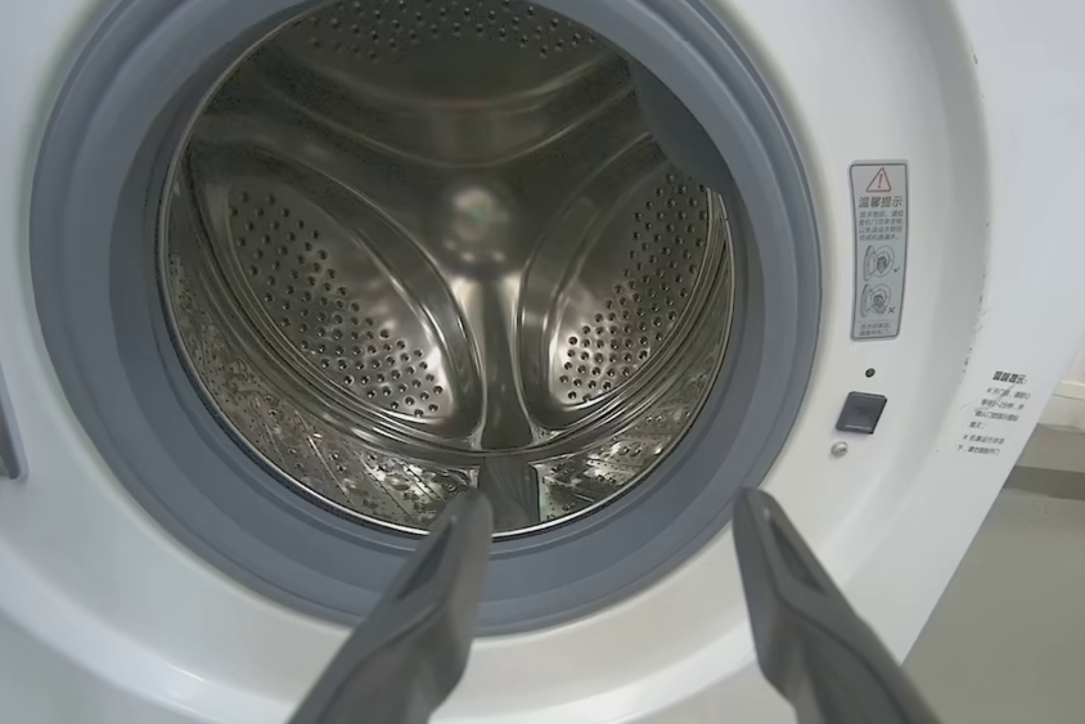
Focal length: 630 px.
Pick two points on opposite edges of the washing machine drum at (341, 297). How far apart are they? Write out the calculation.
Real size ≈ 31.9 cm
Edges: (35, 274), (816, 334)
Apparent size = sqrt((816 - 35)^2 + (334 - 274)^2) = 783 px
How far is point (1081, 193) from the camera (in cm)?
26.8
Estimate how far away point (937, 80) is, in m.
0.243
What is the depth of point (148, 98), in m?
0.205
